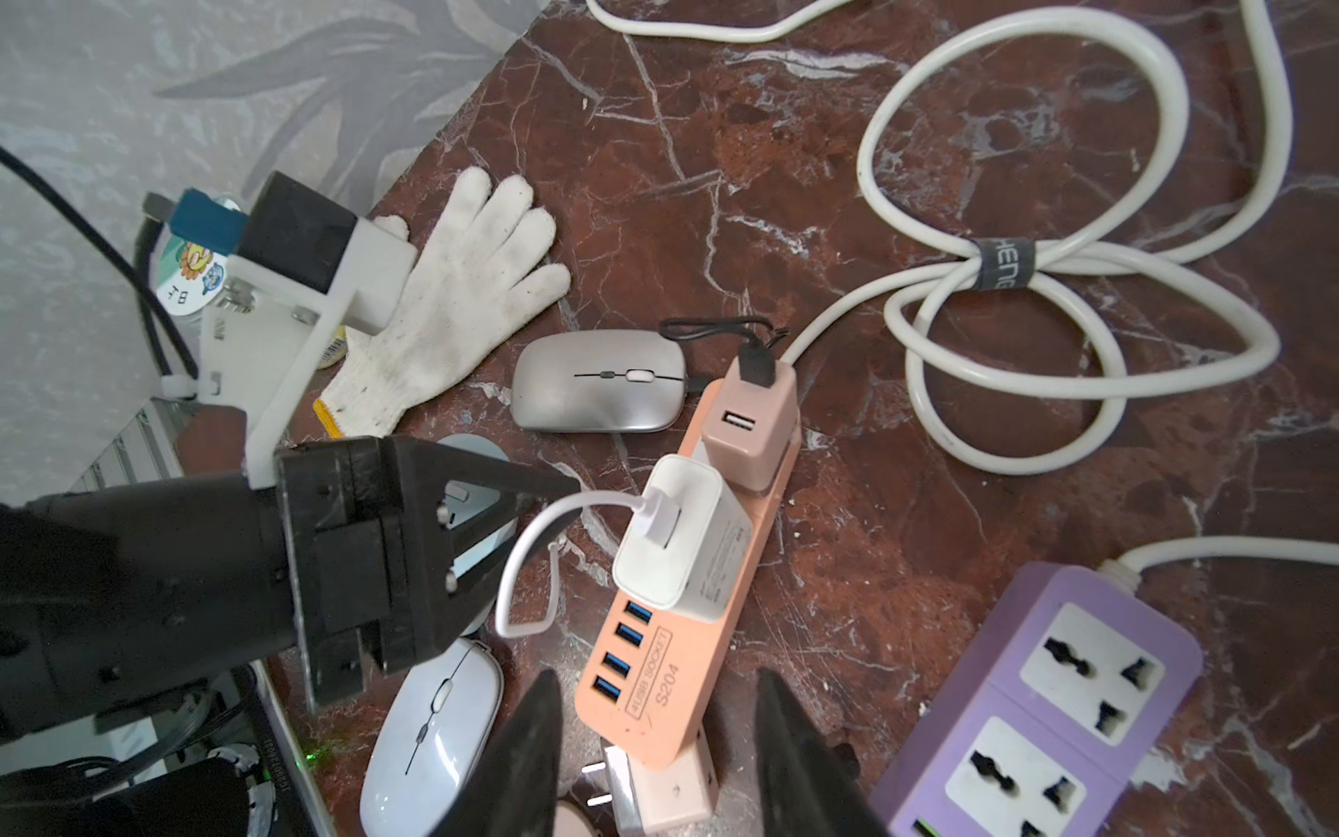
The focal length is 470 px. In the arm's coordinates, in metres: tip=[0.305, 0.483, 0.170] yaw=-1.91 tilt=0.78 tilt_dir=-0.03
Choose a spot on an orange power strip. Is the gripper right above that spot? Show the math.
Orange power strip: pixel (674, 674)
Spot straight below the gripper: (735, 623)
Gap right in the image ≈ -0.024 m
Gap up in the image ≈ -0.018 m
Image right, in the arm's axes = (cos(yaw), sin(yaw)) = (cos(-1.91), sin(-1.91)) = (-0.333, -0.943)
Image up, in the arm's axes = (-sin(yaw), cos(yaw)) = (0.943, -0.333)
Move = gap right × image right + gap up × image up = -0.024 × (-0.333, -0.943) + (-0.018) × (0.943, -0.333) = (-0.009, 0.029) m
New position = tip + move = (0.305, 0.483) + (-0.009, 0.029) = (0.296, 0.512) m
Length of the move = √((-0.009)² + 0.029²) = 0.030 m
Lined up (within 0.02 m)? 0.030 ≥ 0.02, so no
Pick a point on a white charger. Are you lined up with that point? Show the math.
White charger: pixel (688, 536)
Spot straight below the gripper: (735, 623)
Gap right in the image ≈ -0.005 m
Gap up in the image ≈ 0.031 m
Image right, in the arm's axes = (cos(yaw), sin(yaw)) = (cos(-1.91), sin(-1.91)) = (-0.333, -0.943)
Image up, in the arm's axes = (-sin(yaw), cos(yaw)) = (0.943, -0.333)
Move = gap right × image right + gap up × image up = -0.005 × (-0.333, -0.943) + 0.031 × (0.943, -0.333) = (0.031, -0.006) m
New position = tip + move = (0.305, 0.483) + (0.031, -0.006) = (0.336, 0.477) m
Length of the move = √(0.031² + (-0.006)²) = 0.032 m
Lined up (within 0.02 m)? 0.032 ≥ 0.02, so no
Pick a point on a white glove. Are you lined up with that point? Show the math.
White glove: pixel (464, 291)
Spot straight below the gripper: (735, 623)
Gap right in the image ≈ -0.183 m
Gap up in the image ≈ 0.194 m
Image right, in the arm's axes = (cos(yaw), sin(yaw)) = (cos(-1.91), sin(-1.91)) = (-0.333, -0.943)
Image up, in the arm's axes = (-sin(yaw), cos(yaw)) = (0.943, -0.333)
Move = gap right × image right + gap up × image up = -0.183 × (-0.333, -0.943) + 0.194 × (0.943, -0.333) = (0.244, 0.108) m
New position = tip + move = (0.305, 0.483) + (0.244, 0.108) = (0.549, 0.591) m
Length of the move = √(0.244² + 0.108²) = 0.267 m
Lined up (within 0.02 m)? 0.267 ≥ 0.02, so no
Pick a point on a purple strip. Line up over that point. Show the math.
Purple strip: pixel (1044, 689)
Spot straight below the gripper: (735, 623)
Gap right in the image ≈ 0.114 m
Gap up in the image ≈ -0.018 m
Image right, in the arm's axes = (cos(yaw), sin(yaw)) = (cos(-1.91), sin(-1.91)) = (-0.333, -0.943)
Image up, in the arm's axes = (-sin(yaw), cos(yaw)) = (0.943, -0.333)
Move = gap right × image right + gap up × image up = 0.114 × (-0.333, -0.943) + (-0.018) × (0.943, -0.333) = (-0.055, -0.102) m
New position = tip + move = (0.305, 0.483) + (-0.055, -0.102) = (0.250, 0.381) m
Length of the move = √((-0.055)² + (-0.102)²) = 0.116 m
Lined up to begin with (within 0.02 m)? 0.116 ≥ 0.02, so no
